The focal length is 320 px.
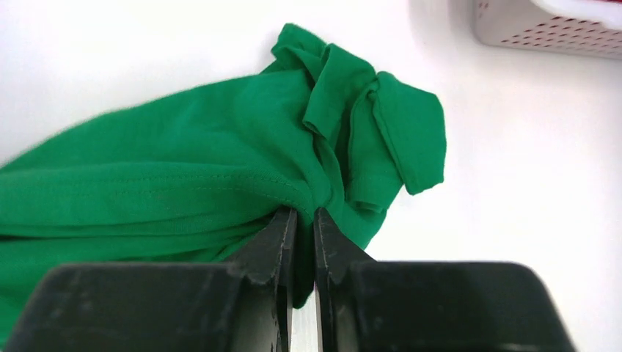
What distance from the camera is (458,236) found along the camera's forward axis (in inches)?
11.03

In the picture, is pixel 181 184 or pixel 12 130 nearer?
pixel 181 184

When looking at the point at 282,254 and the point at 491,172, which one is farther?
the point at 491,172

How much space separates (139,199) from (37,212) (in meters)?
0.051

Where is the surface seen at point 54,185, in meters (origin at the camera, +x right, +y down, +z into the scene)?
(-0.129, 0.004, 0.157)

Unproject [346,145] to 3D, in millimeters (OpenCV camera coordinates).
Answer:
(20, -18, 186)

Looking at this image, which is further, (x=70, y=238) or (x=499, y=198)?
(x=499, y=198)

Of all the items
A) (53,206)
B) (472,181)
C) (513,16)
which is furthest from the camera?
(472,181)

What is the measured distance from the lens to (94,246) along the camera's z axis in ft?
0.519

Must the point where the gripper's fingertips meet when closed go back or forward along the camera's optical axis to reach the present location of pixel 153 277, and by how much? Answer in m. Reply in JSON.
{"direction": "back", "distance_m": 0.116}

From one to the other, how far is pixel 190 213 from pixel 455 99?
25.6cm

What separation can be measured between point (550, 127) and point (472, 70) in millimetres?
94

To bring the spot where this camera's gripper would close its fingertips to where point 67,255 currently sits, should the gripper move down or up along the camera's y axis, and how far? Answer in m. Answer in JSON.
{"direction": "down", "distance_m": 0.022}

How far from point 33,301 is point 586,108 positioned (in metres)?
0.415

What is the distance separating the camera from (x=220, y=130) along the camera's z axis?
0.591ft

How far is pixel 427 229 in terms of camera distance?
0.278 metres

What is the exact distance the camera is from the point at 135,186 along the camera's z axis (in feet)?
0.511

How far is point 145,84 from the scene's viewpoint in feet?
0.887

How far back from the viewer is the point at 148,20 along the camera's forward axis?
278 mm

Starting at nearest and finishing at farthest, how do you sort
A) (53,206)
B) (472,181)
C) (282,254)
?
1. (282,254)
2. (53,206)
3. (472,181)

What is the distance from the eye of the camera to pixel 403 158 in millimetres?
176

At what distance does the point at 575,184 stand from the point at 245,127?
0.314 meters

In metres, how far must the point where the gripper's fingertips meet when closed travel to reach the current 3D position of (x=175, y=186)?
0.066

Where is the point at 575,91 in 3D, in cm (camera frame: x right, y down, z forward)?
(26.0, -8.5, 31.0)

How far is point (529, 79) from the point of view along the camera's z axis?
1.007 feet

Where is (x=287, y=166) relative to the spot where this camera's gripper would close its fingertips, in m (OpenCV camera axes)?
(-0.010, -0.022, 0.012)

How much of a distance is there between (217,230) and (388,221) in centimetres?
16.1
